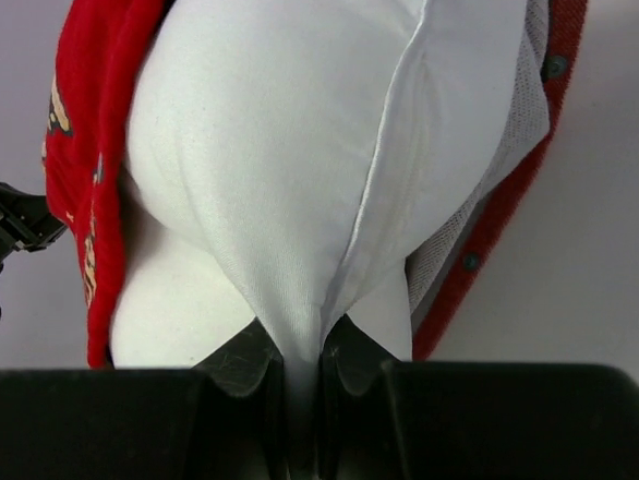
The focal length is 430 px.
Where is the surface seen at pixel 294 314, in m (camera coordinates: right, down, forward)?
(-0.005, 0.016, 0.090)

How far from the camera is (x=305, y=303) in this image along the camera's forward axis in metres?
0.090

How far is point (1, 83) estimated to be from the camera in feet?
2.410

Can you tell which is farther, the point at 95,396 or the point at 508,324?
the point at 508,324

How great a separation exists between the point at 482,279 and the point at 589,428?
25.2 centimetres

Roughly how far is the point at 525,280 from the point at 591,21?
147 mm

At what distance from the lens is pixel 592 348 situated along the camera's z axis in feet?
0.724

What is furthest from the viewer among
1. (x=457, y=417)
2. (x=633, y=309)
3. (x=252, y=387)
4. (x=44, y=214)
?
(x=44, y=214)

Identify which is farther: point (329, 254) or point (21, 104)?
point (21, 104)

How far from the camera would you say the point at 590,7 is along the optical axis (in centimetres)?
23.7

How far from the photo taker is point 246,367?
79 mm

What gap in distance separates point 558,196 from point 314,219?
20.2 centimetres

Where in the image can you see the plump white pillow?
(265, 141)

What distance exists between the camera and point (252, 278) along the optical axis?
0.090m

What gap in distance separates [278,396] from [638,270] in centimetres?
20.5

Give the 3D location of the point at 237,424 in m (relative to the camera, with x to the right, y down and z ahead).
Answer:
(-0.010, 0.021, 0.049)

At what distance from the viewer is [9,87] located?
0.743 meters

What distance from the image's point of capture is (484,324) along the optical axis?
26.6cm
